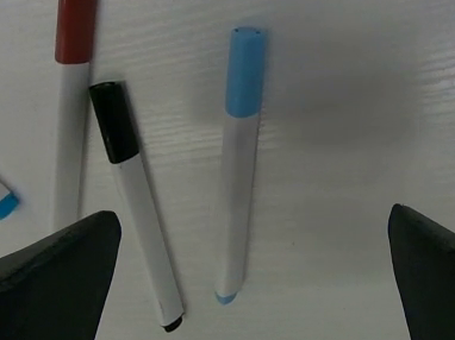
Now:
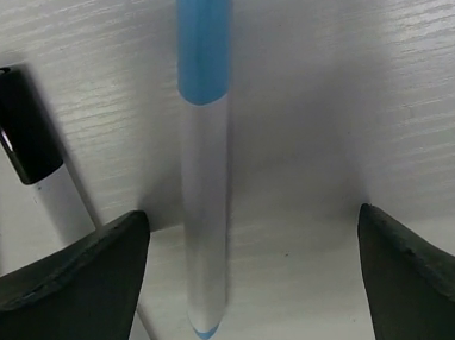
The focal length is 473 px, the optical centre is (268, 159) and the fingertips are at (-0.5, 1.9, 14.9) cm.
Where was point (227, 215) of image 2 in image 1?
[251, 205]
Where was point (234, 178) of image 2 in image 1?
[258, 176]
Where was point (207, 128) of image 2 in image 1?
[241, 135]
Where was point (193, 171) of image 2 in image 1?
[227, 166]
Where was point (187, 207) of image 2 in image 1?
[219, 194]
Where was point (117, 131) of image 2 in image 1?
[179, 133]
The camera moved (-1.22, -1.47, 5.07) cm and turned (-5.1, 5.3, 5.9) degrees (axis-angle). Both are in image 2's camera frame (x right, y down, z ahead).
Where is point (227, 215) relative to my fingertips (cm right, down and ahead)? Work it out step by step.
Same point in image 1: (251, 205)
Lens distortion: small
Without the rotation = (251, 205) rotated by (5.1, -5.3, -5.9) degrees = (210, 167)
Shift in y = 167 - 215 = -48 px
Pixels from centre = 167 - 159 = 8 px
Depth = (focal length * move down - pixels from centre * move ahead) / shift = (473 * (-1.47) - 8 * 5.07) / (-48) = (-695.31 - 40.56) / (-48) = -735.87 / (-48) = 15.3 cm
Right of the camera = (x - centre x) * depth / focal length = (227 - 268) * 15.3 / 473 = -1.3 cm
Down from the camera = (y - centre y) * depth / focal length = (215 - 159) * 15.3 / 473 = 1.8 cm
From the fingertips = (right, down, depth) - fingertips = (-1.3, 1.8, 15.3) - (-0.5, 1.9, 14.9) = (-0.8, -0.1, 0.4) cm
Would the fingertips close on that exact spot? yes
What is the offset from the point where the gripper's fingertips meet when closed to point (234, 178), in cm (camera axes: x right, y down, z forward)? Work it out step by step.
Same point in image 1: (258, 176)
Lens distortion: small
Without the rotation = (258, 176) rotated by (5.1, -5.3, -5.9) degrees = (214, 137)
Shift in y = 137 - 178 = -41 px
Pixels from centre = 137 - 159 = -22 px
Depth = (focal length * move down - pixels from centre * move ahead) / shift = (473 * (-1.47) - (-22) * 5.07) / (-41) = (-695.31 - (-111.54)) / (-41) = -583.77 / (-41) = 14.2 cm
Right of the camera = (x - centre x) * depth / focal length = (234 - 268) * 14.2 / 473 = -1.0 cm
Down from the camera = (y - centre y) * depth / focal length = (178 - 159) * 14.2 / 473 = 0.6 cm
From the fingertips = (right, down, depth) - fingertips = (-1.0, 0.6, 14.2) - (-0.5, 1.9, 14.9) = (-0.5, -1.3, -0.7) cm
Would the fingertips close on that exact spot? maybe
